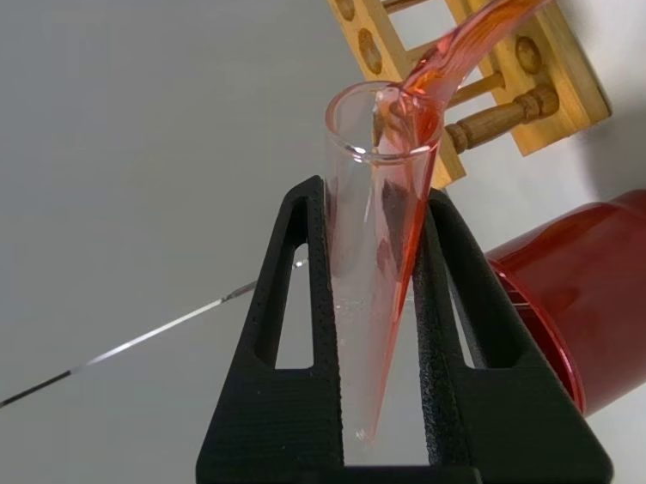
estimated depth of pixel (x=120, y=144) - 17 in
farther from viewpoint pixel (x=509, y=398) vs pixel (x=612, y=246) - pixel (x=612, y=246)
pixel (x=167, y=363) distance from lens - 17 in
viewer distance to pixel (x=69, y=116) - 17 in
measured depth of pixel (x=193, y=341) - 18 in
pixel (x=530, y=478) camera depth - 3 in
